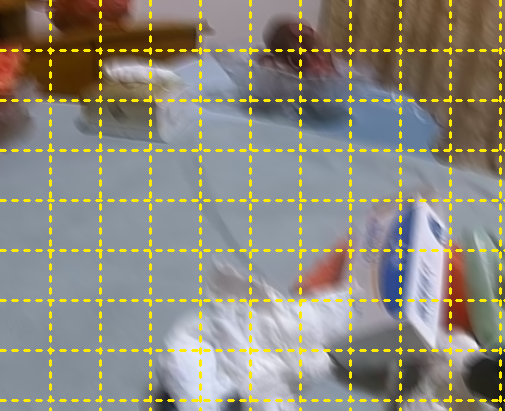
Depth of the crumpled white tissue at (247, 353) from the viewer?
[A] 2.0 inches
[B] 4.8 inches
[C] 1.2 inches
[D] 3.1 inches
B

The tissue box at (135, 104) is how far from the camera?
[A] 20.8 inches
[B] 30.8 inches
A

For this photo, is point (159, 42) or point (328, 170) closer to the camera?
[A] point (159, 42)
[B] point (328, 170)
B

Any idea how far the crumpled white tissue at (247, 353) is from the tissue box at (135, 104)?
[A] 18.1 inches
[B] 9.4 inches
A

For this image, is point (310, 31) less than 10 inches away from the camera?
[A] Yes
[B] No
B

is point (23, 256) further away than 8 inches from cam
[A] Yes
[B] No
A

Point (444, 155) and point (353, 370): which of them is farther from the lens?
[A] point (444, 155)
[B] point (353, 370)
A

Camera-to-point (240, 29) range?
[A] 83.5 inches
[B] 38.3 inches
A

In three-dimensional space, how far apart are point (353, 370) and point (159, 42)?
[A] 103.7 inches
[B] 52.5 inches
B

